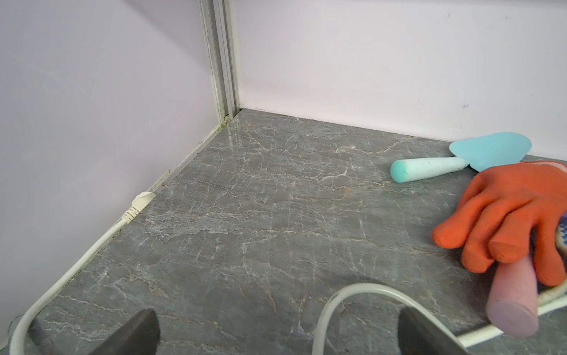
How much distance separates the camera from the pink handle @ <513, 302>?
16.7 centimeters
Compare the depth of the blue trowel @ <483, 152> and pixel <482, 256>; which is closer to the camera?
pixel <482, 256>
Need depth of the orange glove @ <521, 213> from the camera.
21.7 centimeters
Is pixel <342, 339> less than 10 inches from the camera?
yep
